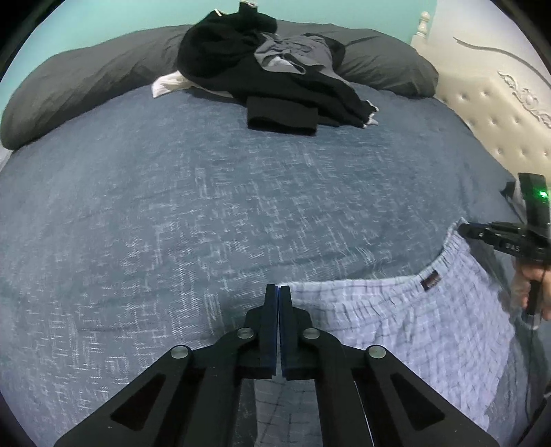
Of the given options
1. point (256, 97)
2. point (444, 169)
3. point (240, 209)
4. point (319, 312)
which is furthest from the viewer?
point (444, 169)

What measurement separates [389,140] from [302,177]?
0.265m

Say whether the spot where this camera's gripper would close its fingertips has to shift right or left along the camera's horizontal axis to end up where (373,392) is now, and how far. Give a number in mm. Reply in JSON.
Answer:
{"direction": "right", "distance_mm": 30}

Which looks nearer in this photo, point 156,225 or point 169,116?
point 156,225

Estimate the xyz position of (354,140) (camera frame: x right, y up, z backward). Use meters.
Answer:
(0.137, 0.166, -0.332)

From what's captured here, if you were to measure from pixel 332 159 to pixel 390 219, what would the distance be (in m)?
0.117

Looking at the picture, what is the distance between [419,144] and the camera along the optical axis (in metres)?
0.389

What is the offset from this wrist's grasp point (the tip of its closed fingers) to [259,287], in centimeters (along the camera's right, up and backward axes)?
(-1.3, -0.7, -3.1)

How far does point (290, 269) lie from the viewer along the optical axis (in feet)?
0.570

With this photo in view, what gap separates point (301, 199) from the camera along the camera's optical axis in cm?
22.4

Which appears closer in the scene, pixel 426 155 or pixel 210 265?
pixel 210 265

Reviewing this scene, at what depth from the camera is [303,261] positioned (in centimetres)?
18.0

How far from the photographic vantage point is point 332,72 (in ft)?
1.206

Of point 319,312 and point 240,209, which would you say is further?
point 240,209

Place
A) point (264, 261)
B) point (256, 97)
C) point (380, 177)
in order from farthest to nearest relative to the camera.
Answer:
point (256, 97), point (380, 177), point (264, 261)

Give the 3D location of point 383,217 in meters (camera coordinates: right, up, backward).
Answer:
(0.126, 0.019, -0.229)

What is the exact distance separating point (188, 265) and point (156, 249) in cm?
3.6

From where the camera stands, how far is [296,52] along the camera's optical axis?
35.5cm

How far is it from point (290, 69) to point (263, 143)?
7.31 inches

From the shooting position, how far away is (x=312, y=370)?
2.43 inches

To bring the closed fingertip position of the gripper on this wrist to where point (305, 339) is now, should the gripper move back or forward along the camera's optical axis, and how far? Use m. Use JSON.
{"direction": "back", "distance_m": 0.059}

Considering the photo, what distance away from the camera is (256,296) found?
157 millimetres

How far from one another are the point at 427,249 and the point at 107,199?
1.265 feet

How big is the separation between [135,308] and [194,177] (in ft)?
0.496

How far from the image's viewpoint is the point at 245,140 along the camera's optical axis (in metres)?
0.275

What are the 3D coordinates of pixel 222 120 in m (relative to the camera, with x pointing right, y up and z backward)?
(-0.088, 0.184, -0.304)

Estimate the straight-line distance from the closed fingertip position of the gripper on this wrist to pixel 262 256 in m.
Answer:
0.051
